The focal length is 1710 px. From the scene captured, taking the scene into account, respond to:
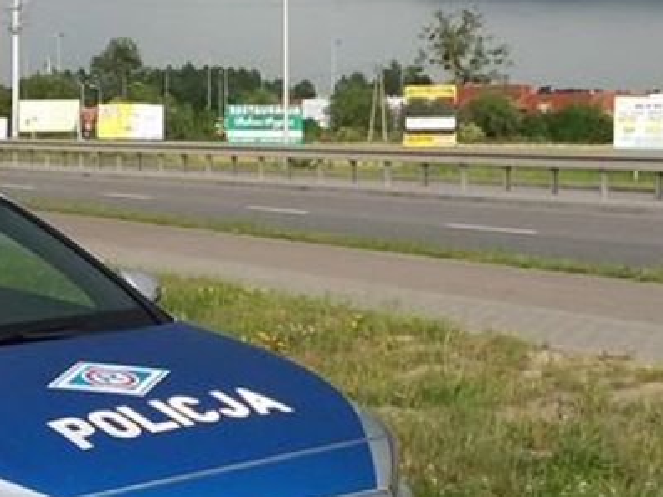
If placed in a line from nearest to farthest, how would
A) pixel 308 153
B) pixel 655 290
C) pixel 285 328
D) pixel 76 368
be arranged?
1. pixel 76 368
2. pixel 285 328
3. pixel 655 290
4. pixel 308 153

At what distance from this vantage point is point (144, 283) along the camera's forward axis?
595cm

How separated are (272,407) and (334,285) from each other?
34.3 ft

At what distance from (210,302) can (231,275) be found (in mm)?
2963

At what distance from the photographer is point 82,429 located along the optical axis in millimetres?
4217

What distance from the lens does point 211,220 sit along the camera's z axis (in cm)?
2470

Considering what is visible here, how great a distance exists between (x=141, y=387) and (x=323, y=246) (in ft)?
48.8

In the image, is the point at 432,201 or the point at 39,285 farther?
the point at 432,201

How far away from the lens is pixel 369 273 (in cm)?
1614

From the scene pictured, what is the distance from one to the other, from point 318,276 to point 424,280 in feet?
3.27

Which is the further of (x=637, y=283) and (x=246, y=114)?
(x=246, y=114)

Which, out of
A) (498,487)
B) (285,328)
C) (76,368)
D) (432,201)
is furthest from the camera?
(432,201)

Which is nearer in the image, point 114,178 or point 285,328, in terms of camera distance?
point 285,328

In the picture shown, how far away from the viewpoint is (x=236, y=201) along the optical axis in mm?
31407

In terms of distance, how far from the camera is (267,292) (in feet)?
45.5

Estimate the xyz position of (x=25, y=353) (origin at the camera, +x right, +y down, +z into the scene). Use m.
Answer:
(-0.87, 0.30, 4.84)

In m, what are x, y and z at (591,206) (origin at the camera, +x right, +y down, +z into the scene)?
(4.42, -0.71, 29.65)

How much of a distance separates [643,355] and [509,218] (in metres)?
15.6

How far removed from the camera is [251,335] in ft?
36.6

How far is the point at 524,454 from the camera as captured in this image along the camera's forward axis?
7451 mm

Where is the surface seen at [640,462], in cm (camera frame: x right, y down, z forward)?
(129, 90, 725)

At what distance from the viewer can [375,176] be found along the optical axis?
4232cm

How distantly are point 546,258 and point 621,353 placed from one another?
309 inches
